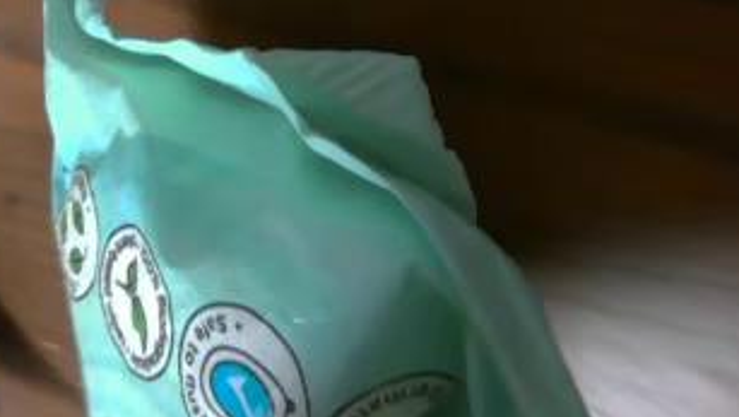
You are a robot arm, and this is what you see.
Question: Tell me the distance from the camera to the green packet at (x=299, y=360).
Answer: 0.067 m

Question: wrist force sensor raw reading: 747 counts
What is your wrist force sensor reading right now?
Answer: 747 counts

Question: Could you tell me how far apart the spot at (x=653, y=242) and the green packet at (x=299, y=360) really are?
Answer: 0.045 m

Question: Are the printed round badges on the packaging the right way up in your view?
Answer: No, the lettering on the badges appears upside down or tilted.

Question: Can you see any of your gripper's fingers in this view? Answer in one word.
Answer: No

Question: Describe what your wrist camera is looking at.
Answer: A pale green plastic packet with round printed badges fills much of the view. Behind it is a brown surface that looks like wood, and there is a blurry white area at the lower right.

